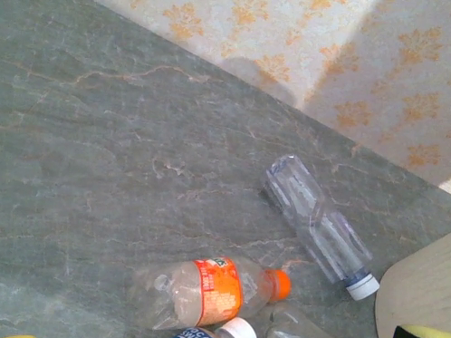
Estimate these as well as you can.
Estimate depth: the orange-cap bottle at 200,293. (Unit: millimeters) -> 289 millimeters.
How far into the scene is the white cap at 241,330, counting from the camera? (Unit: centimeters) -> 29.9 centimeters.
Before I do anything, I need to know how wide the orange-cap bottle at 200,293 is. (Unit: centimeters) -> 5.4 centimeters.
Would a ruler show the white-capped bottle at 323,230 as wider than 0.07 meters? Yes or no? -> No.
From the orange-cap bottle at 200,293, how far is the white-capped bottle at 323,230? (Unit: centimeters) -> 17.9 centimeters.
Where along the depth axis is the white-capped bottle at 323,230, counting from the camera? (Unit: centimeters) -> 39.7 centimeters.
